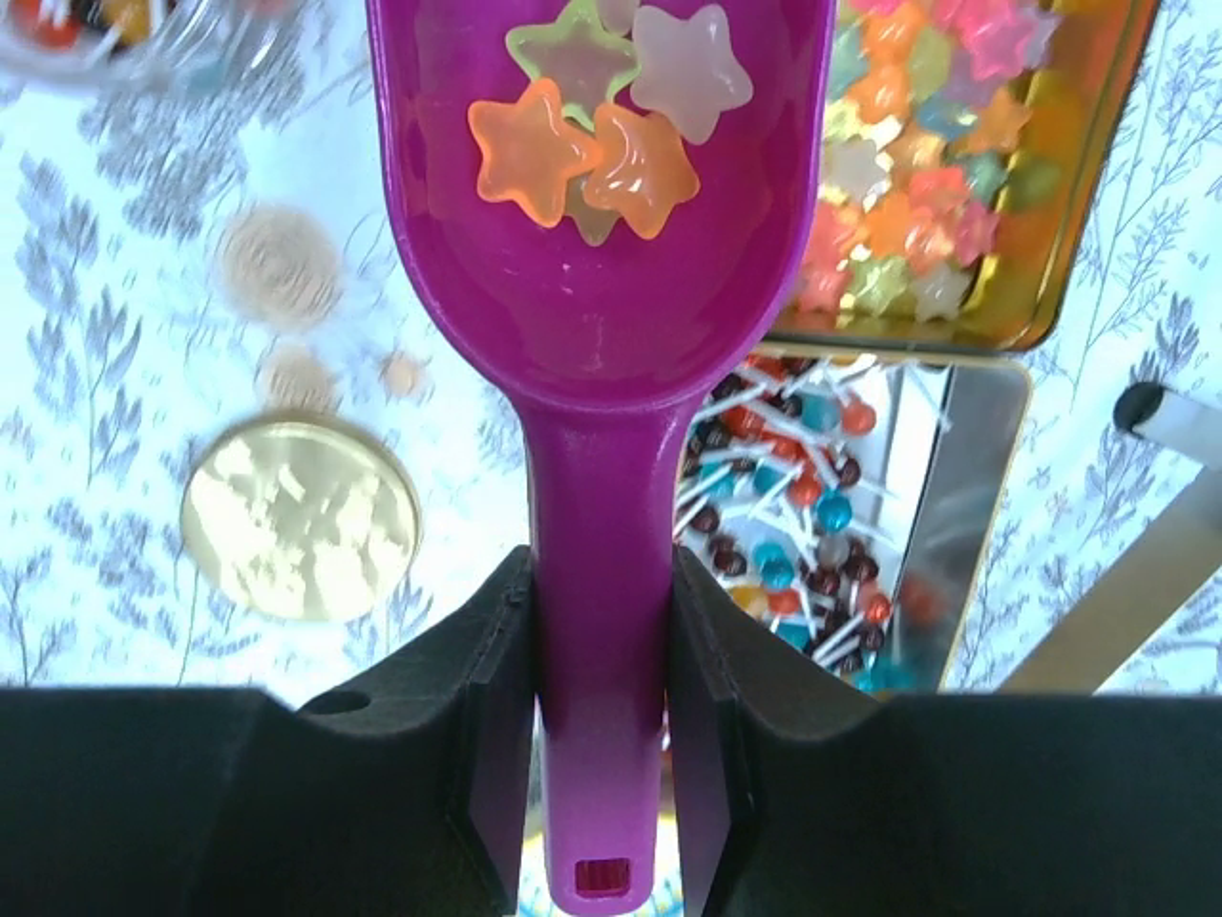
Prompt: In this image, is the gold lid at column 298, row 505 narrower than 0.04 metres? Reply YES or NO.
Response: NO

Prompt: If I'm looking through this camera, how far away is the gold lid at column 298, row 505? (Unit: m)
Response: I'd say 0.269 metres.

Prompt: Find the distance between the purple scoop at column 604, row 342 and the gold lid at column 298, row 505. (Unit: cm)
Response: ~20.0 centimetres

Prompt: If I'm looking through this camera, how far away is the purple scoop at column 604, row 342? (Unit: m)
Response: The depth is 0.107 metres.

